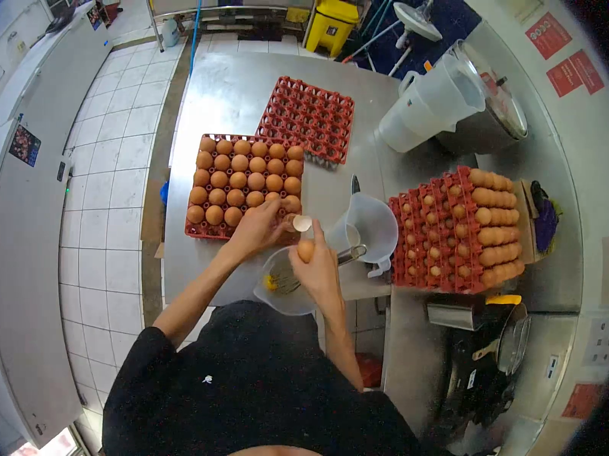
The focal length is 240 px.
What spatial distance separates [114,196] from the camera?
1.188 m

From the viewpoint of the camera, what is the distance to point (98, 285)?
1.088 metres

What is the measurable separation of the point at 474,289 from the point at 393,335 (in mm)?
376

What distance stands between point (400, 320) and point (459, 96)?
29.74 inches

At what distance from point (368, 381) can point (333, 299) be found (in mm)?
901

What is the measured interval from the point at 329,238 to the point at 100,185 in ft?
5.300

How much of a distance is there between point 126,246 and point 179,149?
39.88 inches

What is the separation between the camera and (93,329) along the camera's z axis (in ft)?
3.370

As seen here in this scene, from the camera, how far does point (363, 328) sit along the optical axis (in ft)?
4.818

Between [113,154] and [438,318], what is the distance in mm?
2088

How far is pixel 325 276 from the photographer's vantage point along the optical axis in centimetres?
38.4

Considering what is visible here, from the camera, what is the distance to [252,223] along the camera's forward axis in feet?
1.434

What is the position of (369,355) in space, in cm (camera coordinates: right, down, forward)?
(44.7, 84.2, 135.9)

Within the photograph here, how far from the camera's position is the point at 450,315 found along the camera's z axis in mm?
593

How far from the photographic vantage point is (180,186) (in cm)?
59.3

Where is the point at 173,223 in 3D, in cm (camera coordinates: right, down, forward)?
(-35.7, -1.3, 57.0)

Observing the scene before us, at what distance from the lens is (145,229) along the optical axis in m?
1.237

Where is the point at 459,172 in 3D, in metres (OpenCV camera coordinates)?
(0.355, -0.124, 0.437)
